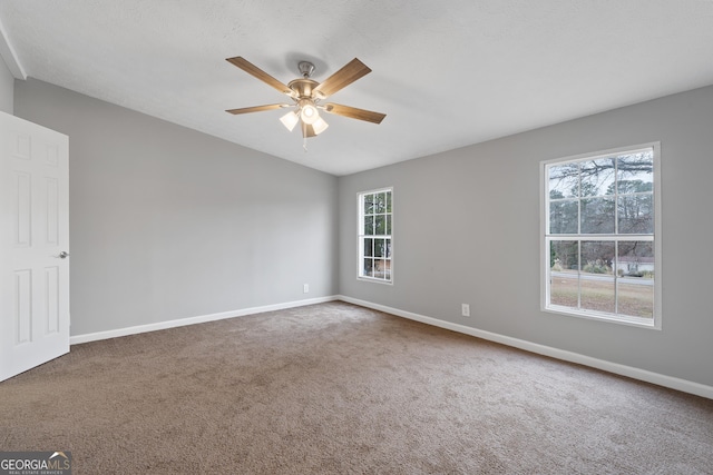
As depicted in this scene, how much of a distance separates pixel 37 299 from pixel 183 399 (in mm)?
1846

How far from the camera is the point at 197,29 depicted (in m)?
2.32

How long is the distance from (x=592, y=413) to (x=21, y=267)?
4.66m

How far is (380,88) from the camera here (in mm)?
2787

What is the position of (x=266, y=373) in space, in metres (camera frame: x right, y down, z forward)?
(-0.79, 1.20, 2.75)

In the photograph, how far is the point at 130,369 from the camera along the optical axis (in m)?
2.80

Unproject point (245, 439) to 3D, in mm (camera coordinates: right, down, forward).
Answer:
(-656, 1199, 1844)

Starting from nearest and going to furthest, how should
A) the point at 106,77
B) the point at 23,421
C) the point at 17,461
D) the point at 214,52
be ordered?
1. the point at 17,461
2. the point at 23,421
3. the point at 214,52
4. the point at 106,77

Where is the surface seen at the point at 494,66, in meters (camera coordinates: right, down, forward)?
(1.03, -1.28, 2.33)

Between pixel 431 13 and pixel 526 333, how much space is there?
308cm

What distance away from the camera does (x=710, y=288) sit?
2.32 meters

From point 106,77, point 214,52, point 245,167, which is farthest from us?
point 245,167

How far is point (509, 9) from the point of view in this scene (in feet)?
5.92

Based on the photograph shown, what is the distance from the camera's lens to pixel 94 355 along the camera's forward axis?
313 cm

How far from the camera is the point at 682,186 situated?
2.43m

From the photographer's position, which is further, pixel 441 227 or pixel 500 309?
pixel 441 227

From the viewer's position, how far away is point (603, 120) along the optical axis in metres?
2.83

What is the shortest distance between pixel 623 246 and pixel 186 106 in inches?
185

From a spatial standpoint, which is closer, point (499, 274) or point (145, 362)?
point (145, 362)

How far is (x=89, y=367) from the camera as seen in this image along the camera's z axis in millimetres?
2838

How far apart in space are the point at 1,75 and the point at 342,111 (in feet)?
10.3

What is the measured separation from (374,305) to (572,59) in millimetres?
3985

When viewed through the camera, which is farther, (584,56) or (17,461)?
(584,56)
